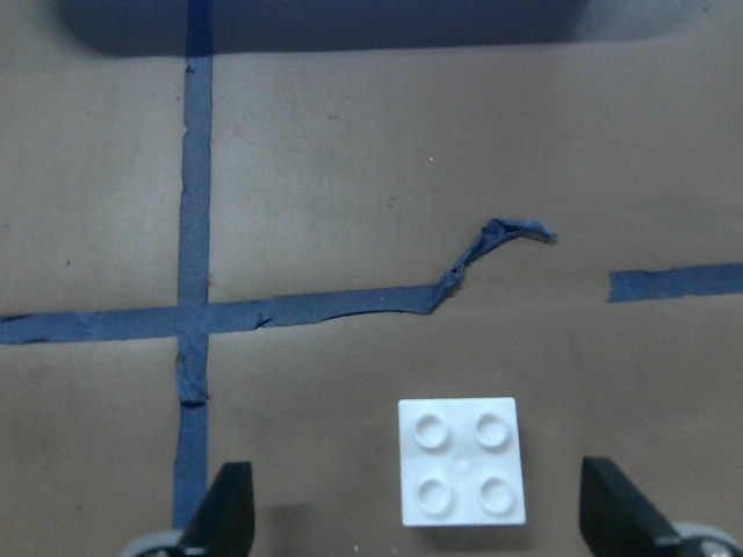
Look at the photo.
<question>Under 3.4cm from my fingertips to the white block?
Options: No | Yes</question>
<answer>Yes</answer>
